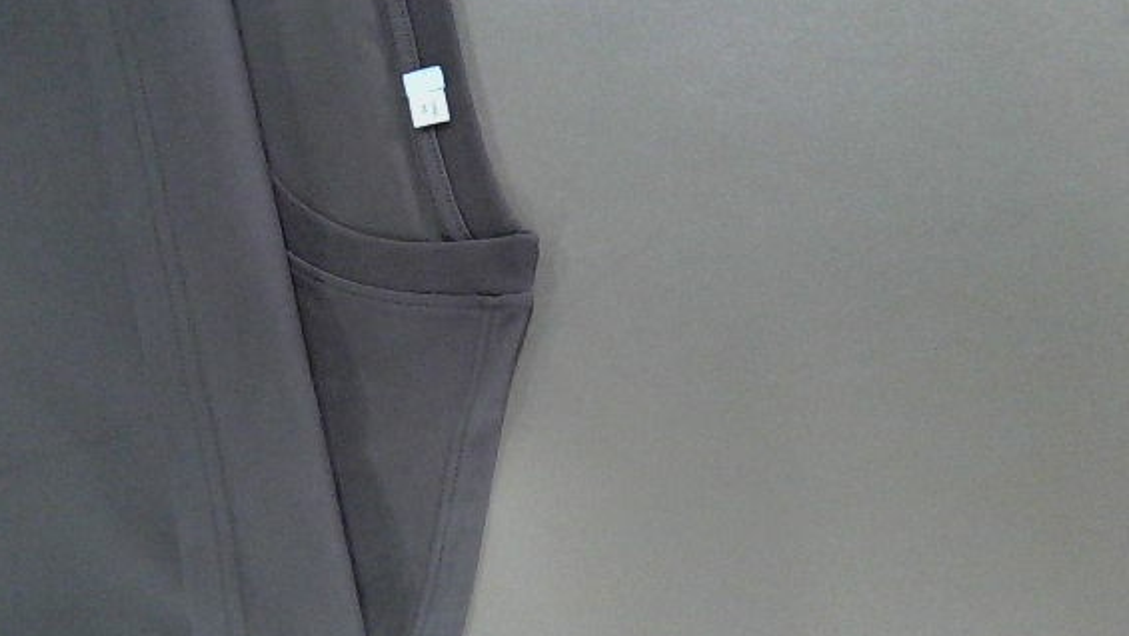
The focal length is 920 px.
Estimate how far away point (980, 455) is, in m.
0.26
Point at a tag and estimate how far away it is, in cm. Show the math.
Location: (424, 85)
Edge pixels: (421, 68), (432, 125)
Span in the image = √((432 − 421)² + (125 − 68)²) = 58 px
Actual span ≈ 1.9 cm
Distance from the camera = focal length × actual span / span in the image = 920 × 1.9 / 58 = 30.1 cm
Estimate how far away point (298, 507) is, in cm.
30.5
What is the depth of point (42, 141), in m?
0.33
